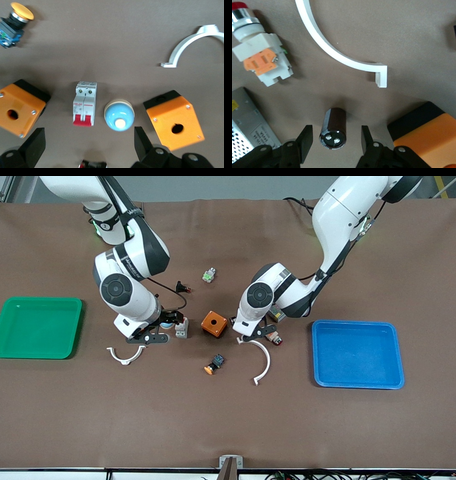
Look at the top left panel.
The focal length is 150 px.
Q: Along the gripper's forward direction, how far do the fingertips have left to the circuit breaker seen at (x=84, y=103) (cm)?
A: 9.5 cm
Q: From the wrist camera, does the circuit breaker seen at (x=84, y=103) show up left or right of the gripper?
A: left
